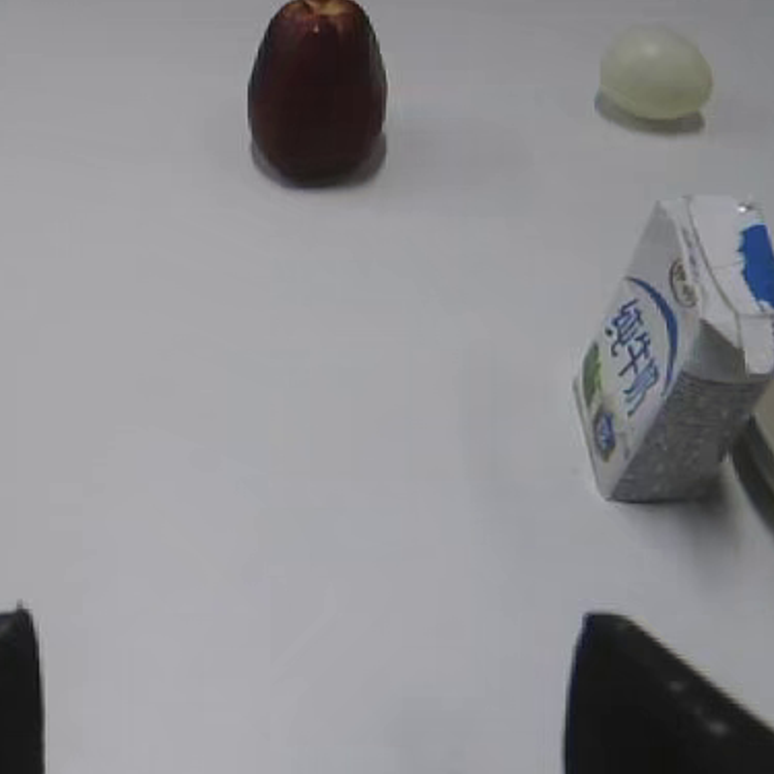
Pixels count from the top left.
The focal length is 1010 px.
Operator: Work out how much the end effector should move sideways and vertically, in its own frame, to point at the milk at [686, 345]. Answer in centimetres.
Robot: 14cm right and 3cm down
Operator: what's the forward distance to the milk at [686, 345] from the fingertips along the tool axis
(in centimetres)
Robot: 24cm
